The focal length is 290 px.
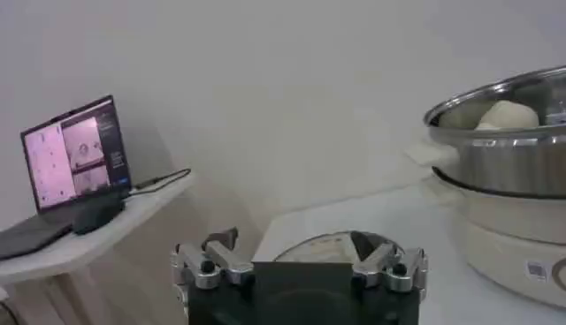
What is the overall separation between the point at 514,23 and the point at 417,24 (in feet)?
0.576

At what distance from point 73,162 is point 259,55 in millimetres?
582

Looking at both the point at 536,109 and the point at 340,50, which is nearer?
the point at 536,109

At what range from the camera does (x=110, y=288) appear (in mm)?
1132

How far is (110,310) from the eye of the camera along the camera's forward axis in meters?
1.175

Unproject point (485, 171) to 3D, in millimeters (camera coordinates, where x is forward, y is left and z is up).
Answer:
(317, -223, -10)

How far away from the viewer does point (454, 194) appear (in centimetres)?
36.9

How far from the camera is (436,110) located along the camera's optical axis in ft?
1.507

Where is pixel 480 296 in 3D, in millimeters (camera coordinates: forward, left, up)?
(381, -263, -176)

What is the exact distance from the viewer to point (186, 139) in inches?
33.46

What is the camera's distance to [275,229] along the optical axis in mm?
766

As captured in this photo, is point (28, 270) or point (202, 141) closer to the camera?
point (28, 270)

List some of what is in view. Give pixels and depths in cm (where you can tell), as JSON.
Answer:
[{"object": "laptop", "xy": [74, 155], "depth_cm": 79.0}, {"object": "cover", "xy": [323, 248]}]

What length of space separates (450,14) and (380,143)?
1.001 ft

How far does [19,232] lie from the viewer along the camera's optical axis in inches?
26.52

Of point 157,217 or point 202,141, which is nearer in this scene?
point 202,141

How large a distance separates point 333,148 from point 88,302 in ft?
3.913

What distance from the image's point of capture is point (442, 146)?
0.358 meters
